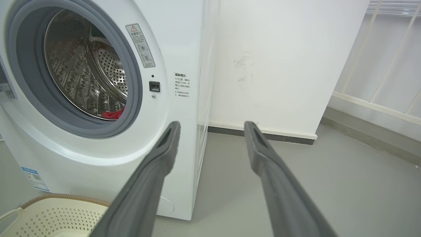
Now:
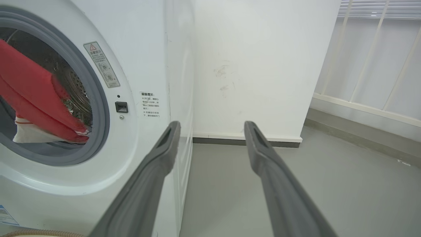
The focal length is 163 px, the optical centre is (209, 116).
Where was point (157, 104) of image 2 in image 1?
[188, 85]
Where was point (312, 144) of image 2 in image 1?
[326, 142]
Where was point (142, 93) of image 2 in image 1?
[175, 74]
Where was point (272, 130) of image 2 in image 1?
[287, 126]
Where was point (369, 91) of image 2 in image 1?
[392, 92]
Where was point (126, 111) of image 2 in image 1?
[158, 90]
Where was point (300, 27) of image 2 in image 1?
[326, 21]
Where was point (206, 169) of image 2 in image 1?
[219, 157]
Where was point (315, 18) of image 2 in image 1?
[343, 13]
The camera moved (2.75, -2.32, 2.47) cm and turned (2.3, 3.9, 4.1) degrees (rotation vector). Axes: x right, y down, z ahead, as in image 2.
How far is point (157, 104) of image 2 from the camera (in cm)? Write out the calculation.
In image 1: (188, 85)
Lens distortion: small
With the camera's turn undone = (188, 85) rotated by (-2.3, -3.9, -4.1) degrees = (175, 93)
Parallax in x = 175 − 157 = 18 px
Pixels from centre = 175 − 209 = -34 px
Depth = (focal length × move right − pixels from centre × move ahead) ÷ parallax = (163 × 2.75 − (-34) × 2.47) ÷ 18 = (448.25 − (-83.98)) ÷ 18 = 532.23 ÷ 18 = 29.6 cm
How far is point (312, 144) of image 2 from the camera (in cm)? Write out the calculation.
In image 1: (326, 142)
Lens distortion: small
With the camera's turn undone = (326, 142) rotated by (-2.3, -3.9, -4.1) degrees = (312, 140)
Parallax in y = 140 − 144 = -4 px, too small to triangulate
Depth ≈ 109.1 cm
